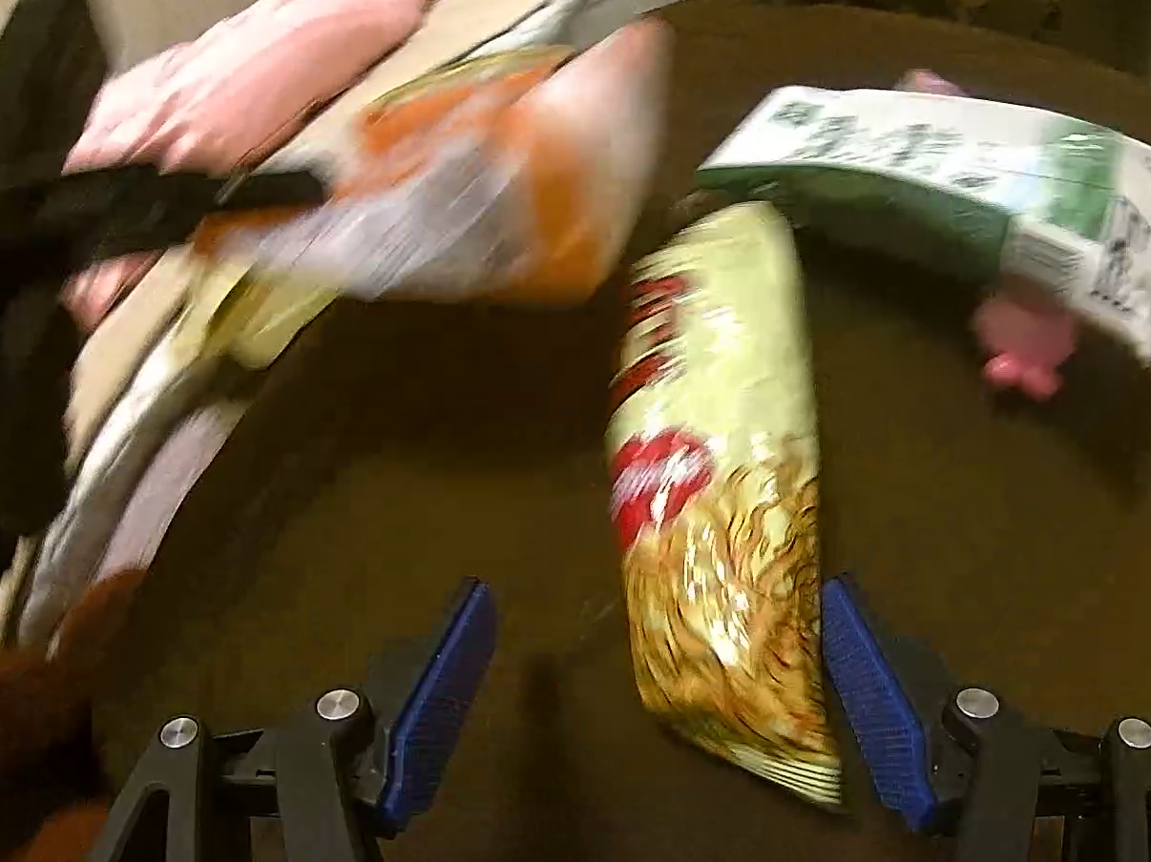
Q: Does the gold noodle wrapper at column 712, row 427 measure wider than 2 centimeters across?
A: yep
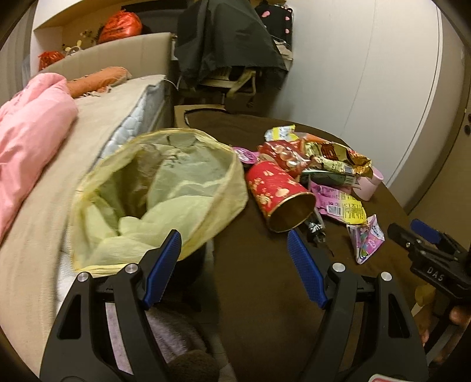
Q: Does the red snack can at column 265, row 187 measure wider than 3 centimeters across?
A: yep
